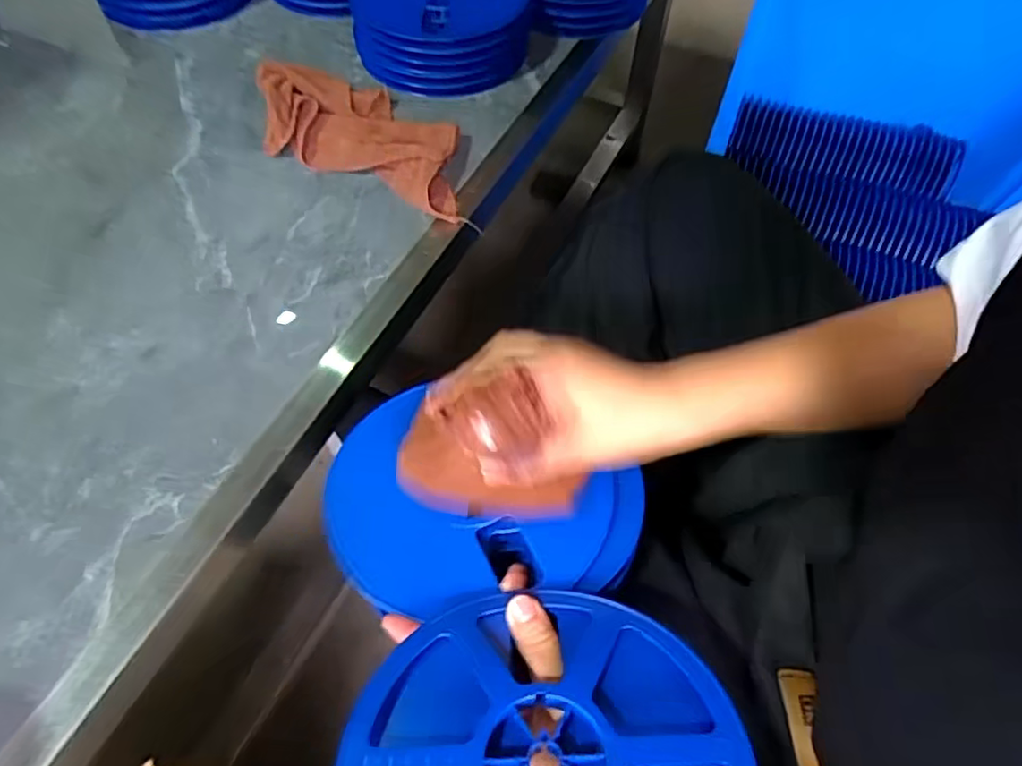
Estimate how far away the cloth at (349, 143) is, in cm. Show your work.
Endpoints: (258, 65), (468, 223)
Real span ≈ 23.9 cm
Span in pixels = √((468 - 258)² + (223 - 65)²) = 263 px
Focal length ≈ 620 px
Depth = focal length × real span / span in pixels = 620 × 23.9 / 263 = 56.3 cm
